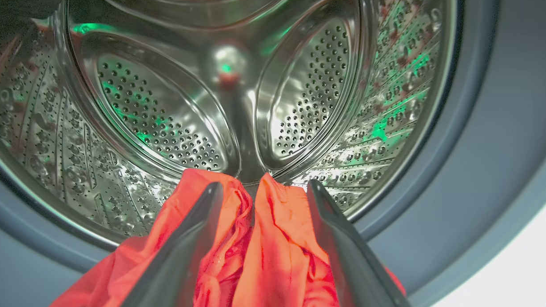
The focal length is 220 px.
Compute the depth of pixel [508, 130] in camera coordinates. 102 millimetres
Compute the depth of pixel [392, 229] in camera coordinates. 151 millimetres
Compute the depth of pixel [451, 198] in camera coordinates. 124 millimetres
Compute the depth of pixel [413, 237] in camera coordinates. 137 millimetres
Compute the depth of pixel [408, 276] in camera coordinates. 129 millimetres
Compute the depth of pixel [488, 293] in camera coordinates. 126 millimetres
